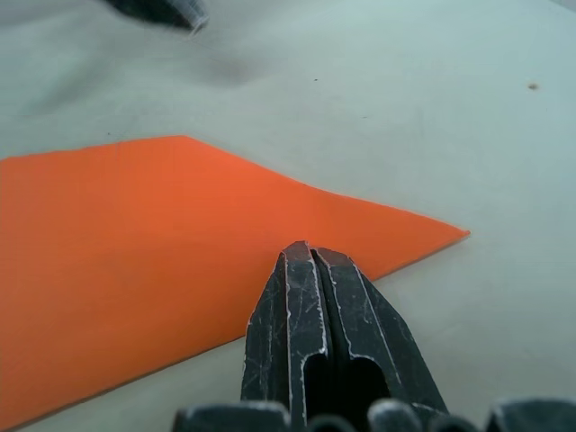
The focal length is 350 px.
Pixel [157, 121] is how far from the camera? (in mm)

139 millimetres

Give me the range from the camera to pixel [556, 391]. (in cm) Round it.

8 centimetres

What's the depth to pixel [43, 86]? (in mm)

149 millimetres

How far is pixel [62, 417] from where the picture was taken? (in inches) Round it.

3 inches

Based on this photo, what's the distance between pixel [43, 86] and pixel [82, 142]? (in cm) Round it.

4 centimetres

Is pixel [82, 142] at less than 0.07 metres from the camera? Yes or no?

No

